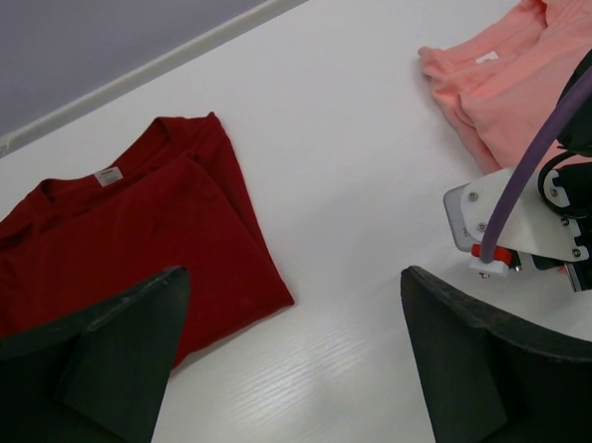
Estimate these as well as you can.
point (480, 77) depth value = 40.0 centimeters
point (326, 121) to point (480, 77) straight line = 16.7 centimeters
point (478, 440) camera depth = 8.2 centimeters
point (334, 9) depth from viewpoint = 50.1 centimeters
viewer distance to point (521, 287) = 33.7 centimeters
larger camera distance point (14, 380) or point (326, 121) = point (326, 121)
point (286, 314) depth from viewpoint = 36.4 centimeters
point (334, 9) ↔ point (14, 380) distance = 53.7 centimeters
